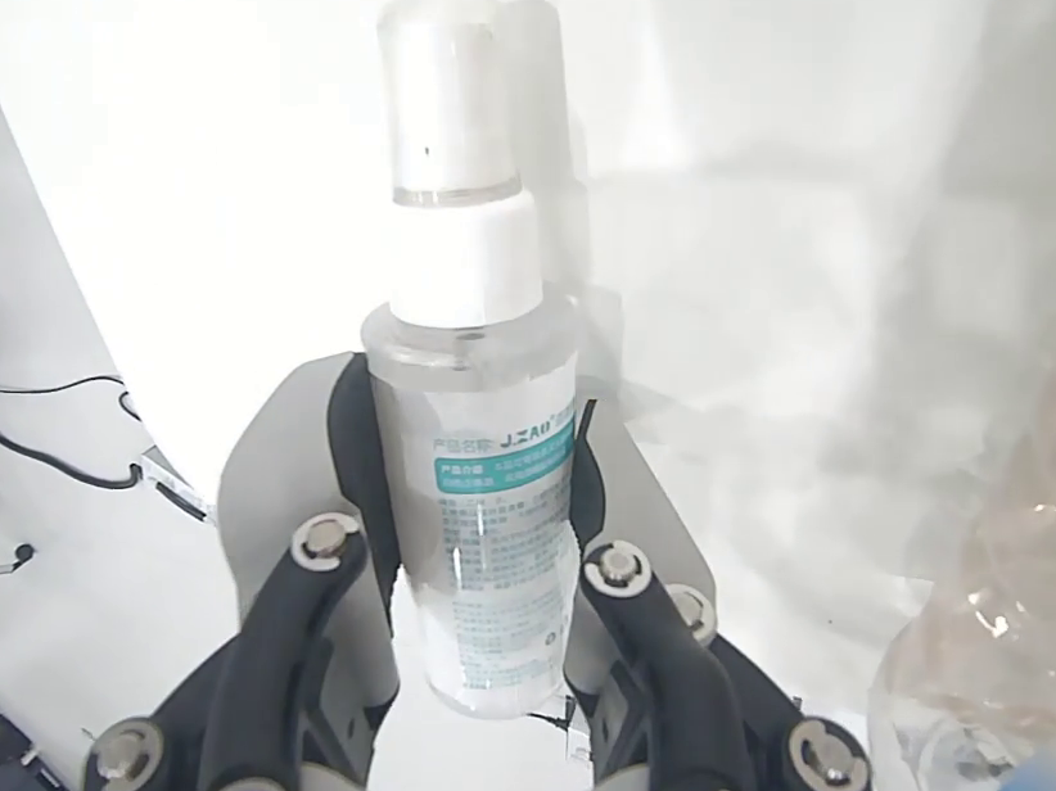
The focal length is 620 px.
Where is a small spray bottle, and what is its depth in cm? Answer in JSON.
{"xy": [472, 357], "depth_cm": 10.1}
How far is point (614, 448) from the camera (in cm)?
11.8
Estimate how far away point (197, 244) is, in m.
0.157
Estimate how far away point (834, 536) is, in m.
0.125
